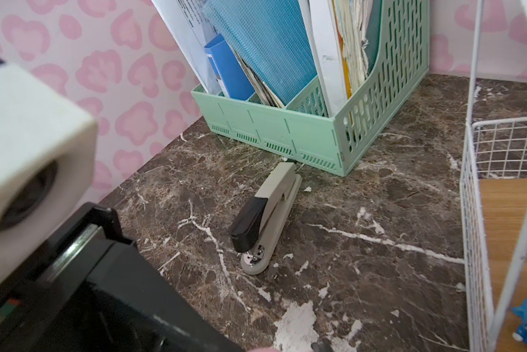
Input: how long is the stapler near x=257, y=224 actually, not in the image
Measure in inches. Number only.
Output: 5.5
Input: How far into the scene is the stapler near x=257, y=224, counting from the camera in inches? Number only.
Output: 14.0
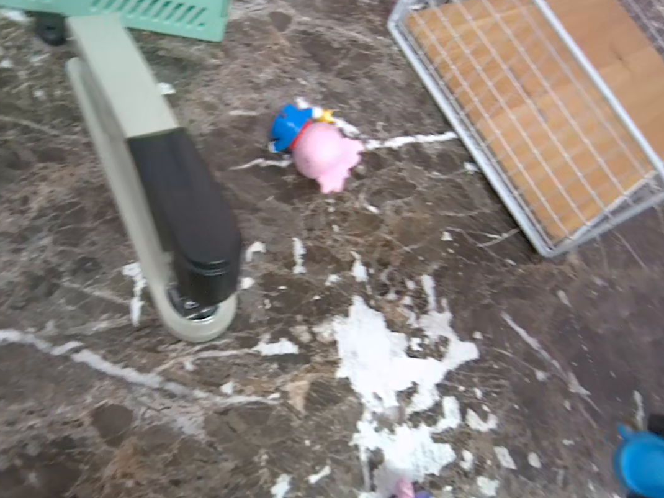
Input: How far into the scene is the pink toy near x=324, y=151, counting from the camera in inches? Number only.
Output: 9.0
